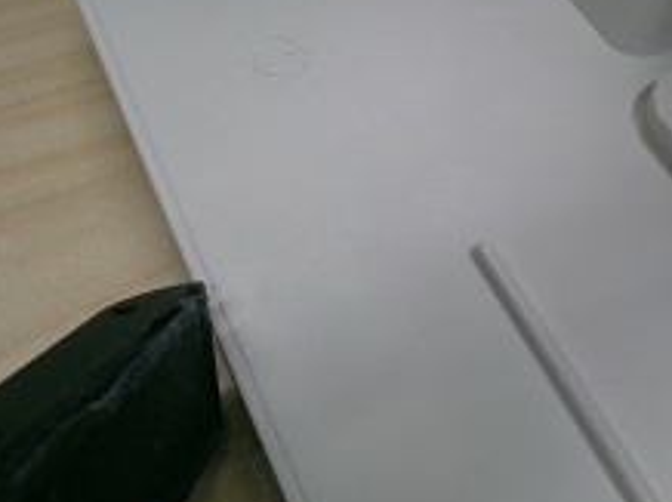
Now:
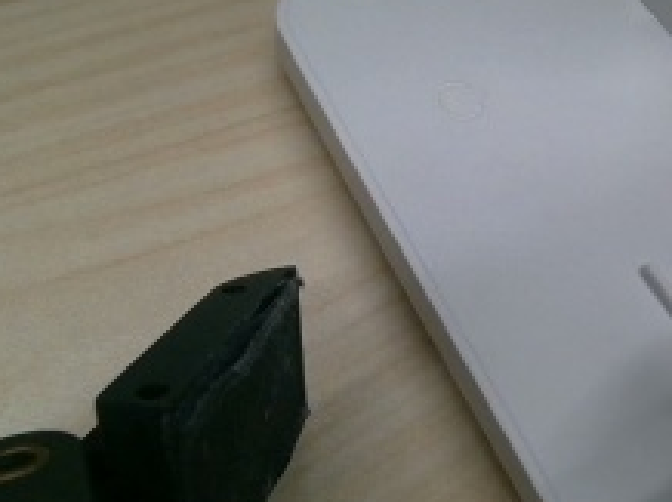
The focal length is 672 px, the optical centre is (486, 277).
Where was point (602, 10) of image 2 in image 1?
out of view
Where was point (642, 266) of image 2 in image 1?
[474, 246]
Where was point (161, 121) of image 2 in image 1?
out of view
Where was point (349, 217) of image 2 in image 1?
[150, 201]
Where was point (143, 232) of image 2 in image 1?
out of view
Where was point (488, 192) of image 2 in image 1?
[295, 166]
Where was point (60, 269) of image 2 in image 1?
out of view
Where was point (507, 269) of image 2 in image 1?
[303, 256]
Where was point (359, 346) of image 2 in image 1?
hidden
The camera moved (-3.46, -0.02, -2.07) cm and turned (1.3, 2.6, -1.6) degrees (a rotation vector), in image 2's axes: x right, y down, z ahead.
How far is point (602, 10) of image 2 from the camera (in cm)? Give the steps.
Match in image 1: out of view, so can't triangulate
Depth ~ 15.7 cm
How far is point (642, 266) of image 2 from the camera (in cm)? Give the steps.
Match in image 1: (474, 246)
Lens distortion: small
Without the rotation = (474, 246) rotated by (-1.3, -2.6, 1.6) degrees = (444, 260)
Parallax in x = 444 - 642 = -198 px
Pixels from centre = 444 - 486 = -42 px
Depth = (focal length * move right - pixels from centre * move ahead) / parallax = (672 * (-3.46) - (-42) * (-2.07)) / (-198) = (-2325.12 - 86.94) / (-198) = -2412.06 / (-198) = 12.2 cm
